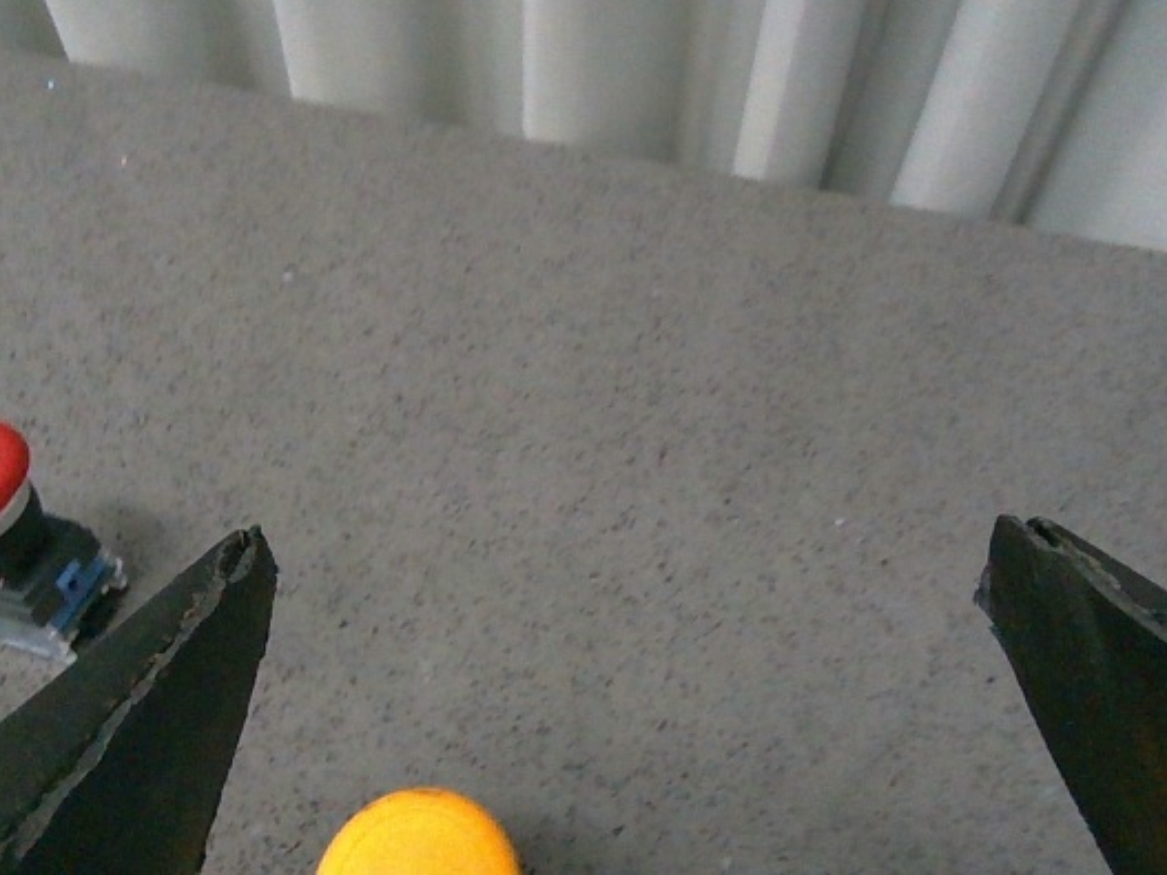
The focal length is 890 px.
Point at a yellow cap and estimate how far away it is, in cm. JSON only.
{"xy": [417, 834], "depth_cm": 16.6}
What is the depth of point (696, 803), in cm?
24.1
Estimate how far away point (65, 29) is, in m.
0.513
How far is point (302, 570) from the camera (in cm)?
29.2
